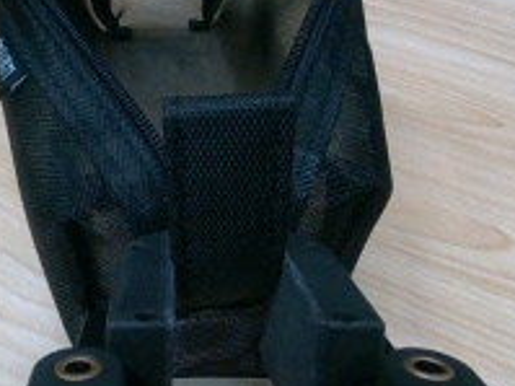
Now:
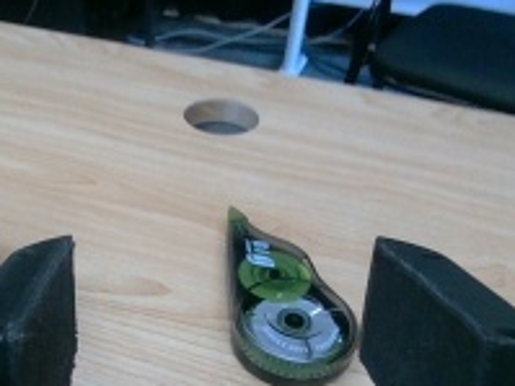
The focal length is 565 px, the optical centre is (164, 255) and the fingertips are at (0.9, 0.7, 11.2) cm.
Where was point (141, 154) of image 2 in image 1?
out of view
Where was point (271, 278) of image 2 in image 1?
out of view
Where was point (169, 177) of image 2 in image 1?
out of view
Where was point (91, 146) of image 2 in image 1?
[475, 70]
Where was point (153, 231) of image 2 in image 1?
out of view
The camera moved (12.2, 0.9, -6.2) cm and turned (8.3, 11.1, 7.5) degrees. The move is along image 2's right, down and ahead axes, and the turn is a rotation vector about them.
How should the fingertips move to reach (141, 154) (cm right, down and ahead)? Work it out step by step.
Match in image 1: out of view, so can't triangulate
Depth by eye ≈ 33.7 cm
Right of the camera = (x - centre x) × depth / focal length = (141 - 164) × 33.7 / 565 = -1.4 cm
Down from the camera = (y - centre y) × depth / focal length = (154 - 255) × 33.7 / 565 = -6.0 cm
From the fingertips = (right, down, depth) - fingertips = (-1.4, -6.0, 33.7) - (0.9, 0.7, 11.2) = (-2.3, -6.7, 22.5) cm
Would closing now pinch that exact spot? no
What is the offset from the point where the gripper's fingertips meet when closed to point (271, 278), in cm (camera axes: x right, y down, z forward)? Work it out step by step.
Match in image 1: out of view, so can't triangulate
Depth by eye ≈ 23.8 cm
Right of the camera = (x - centre x) × depth / focal length = (271 - 164) × 23.8 / 565 = 4.5 cm
Down from the camera = (y - centre y) × depth / focal length = (278 - 255) × 23.8 / 565 = 1.0 cm
From the fingertips = (right, down, depth) - fingertips = (4.5, 1.0, 23.8) - (0.9, 0.7, 11.2) = (3.6, 0.3, 12.6) cm
Would closing now pinch that exact spot? no
